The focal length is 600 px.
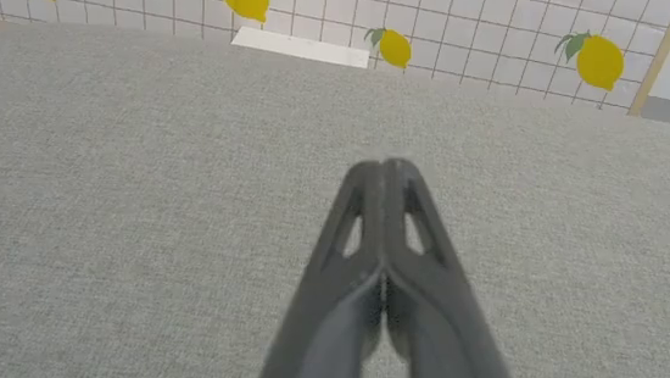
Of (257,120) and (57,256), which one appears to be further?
(257,120)

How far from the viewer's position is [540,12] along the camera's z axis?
35.70 inches

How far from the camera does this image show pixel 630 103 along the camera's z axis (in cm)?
97.5

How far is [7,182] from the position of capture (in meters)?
0.31

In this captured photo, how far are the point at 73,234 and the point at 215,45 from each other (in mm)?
235

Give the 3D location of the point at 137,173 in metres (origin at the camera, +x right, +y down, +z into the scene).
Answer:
(-0.106, -0.009, 0.323)

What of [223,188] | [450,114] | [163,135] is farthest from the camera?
[450,114]

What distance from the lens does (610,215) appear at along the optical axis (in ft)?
1.13

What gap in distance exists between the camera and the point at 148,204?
30.6cm

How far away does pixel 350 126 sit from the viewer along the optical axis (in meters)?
0.38

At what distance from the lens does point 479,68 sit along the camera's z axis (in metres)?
0.98

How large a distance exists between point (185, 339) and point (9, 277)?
0.09 meters

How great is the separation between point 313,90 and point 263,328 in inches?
8.38

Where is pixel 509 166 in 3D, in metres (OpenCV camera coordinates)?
(0.111, -0.015, 0.370)

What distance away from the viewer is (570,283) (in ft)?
0.97

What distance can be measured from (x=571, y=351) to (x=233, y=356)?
14.7cm

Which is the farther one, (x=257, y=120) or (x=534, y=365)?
(x=257, y=120)

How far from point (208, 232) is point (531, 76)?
0.82 meters

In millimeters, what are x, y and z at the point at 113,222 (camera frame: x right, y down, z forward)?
(-108, 15, 295)

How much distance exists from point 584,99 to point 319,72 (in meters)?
0.68

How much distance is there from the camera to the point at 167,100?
0.39 meters

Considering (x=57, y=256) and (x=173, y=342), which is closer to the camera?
(x=173, y=342)

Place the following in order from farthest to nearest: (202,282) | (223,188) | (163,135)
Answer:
(163,135), (223,188), (202,282)
